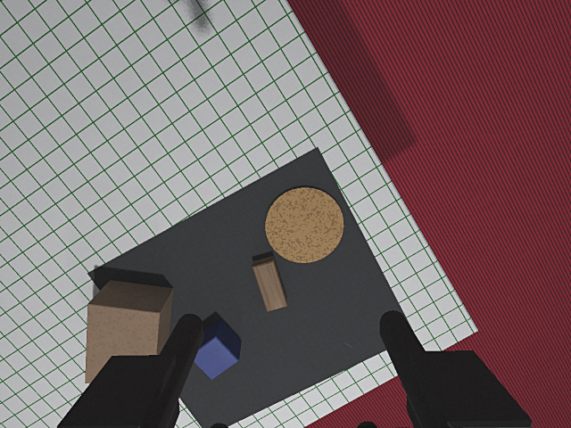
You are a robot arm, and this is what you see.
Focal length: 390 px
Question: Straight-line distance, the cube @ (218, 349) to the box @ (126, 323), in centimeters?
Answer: Around 10.5 centimeters

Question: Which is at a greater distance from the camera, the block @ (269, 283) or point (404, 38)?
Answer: Point (404, 38)

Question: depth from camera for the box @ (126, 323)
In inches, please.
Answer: Around 16.4 inches

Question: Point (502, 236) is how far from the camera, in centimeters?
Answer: Around 137.5 centimeters

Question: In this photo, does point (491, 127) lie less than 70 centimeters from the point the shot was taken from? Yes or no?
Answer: No

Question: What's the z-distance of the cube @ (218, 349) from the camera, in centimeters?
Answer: Around 44.9 centimeters

